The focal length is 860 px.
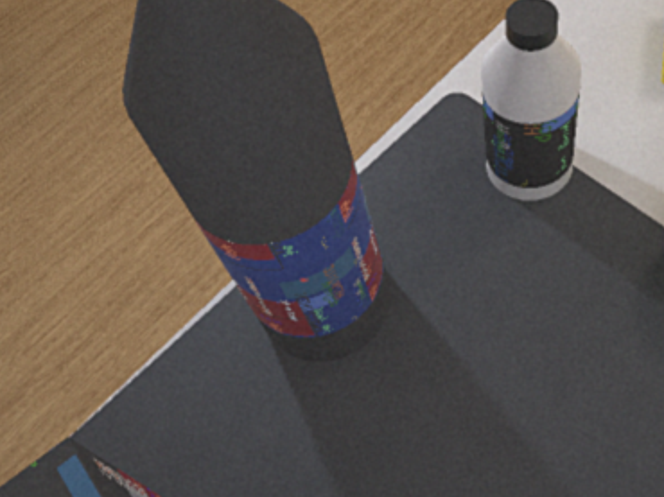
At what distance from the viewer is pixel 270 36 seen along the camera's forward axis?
0.347 meters

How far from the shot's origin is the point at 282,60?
13.85 inches

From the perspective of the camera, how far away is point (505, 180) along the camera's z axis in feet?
1.890

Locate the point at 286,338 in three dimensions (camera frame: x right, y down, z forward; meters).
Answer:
(-0.027, 0.054, 0.533)

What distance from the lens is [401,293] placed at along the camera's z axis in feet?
1.871

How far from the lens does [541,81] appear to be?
0.488 metres

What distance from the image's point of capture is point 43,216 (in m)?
1.698

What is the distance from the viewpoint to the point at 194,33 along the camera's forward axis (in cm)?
33.1

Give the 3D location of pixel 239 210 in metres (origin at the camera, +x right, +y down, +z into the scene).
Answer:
(-0.041, -0.017, 0.397)

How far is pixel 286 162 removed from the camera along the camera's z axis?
37.6cm

